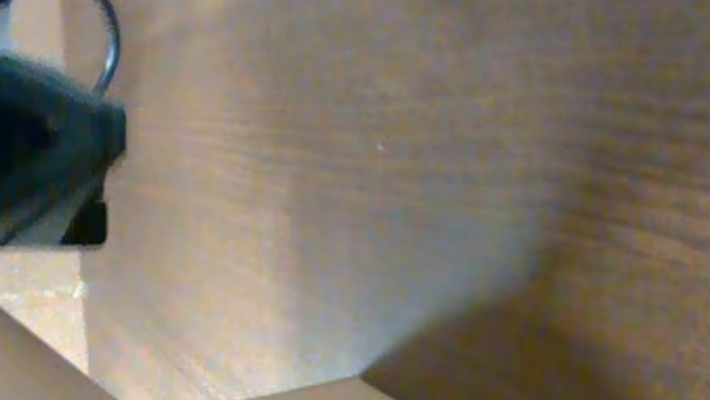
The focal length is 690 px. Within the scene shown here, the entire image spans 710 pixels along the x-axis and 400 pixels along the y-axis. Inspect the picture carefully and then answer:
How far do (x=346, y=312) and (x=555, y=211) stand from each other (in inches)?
5.28

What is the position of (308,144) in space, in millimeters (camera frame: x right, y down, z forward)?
(-22, -26, 331)

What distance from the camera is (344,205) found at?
0.31 m

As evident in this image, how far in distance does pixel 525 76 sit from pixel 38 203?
15.1cm

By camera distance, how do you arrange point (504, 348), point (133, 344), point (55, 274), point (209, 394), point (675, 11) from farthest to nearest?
point (55, 274)
point (133, 344)
point (209, 394)
point (504, 348)
point (675, 11)

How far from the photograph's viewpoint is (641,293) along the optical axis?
0.18 m

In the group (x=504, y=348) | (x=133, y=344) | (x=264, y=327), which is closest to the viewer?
(x=504, y=348)

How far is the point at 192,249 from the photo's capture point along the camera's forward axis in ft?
1.62

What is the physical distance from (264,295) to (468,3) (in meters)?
0.22

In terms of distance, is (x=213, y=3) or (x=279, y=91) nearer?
(x=279, y=91)

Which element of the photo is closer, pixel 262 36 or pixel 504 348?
pixel 504 348

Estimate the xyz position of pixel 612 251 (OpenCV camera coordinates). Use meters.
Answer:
(0.070, 0.014, 0.186)

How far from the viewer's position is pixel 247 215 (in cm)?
40.1

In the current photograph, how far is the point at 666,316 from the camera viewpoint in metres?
0.17

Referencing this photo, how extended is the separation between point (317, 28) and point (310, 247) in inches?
4.04

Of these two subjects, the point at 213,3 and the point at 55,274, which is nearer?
the point at 213,3

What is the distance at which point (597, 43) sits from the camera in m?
0.19

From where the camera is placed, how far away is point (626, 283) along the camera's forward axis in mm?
183

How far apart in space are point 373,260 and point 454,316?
0.05 m

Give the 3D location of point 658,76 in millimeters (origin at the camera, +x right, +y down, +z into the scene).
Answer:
(75, -30, 173)

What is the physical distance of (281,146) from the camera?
35.6 centimetres

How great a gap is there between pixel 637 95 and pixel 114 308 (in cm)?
67.4

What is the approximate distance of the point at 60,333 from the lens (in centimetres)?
92.0
